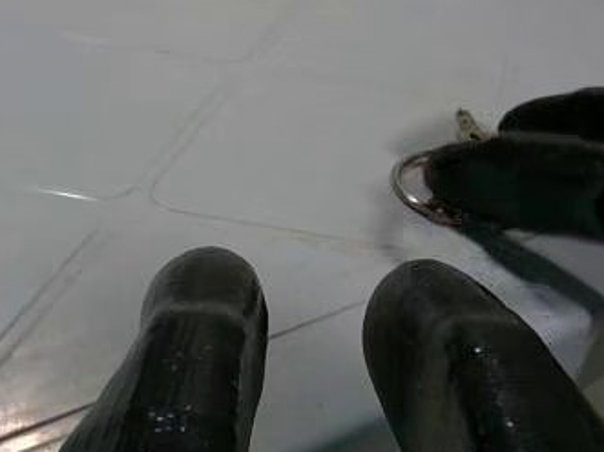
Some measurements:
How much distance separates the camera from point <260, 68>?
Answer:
12 in
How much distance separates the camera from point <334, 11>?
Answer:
15 in
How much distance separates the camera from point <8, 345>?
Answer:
7 in
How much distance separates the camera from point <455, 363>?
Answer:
3 in
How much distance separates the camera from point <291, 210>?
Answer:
9 in
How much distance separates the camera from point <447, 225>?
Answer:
9 in
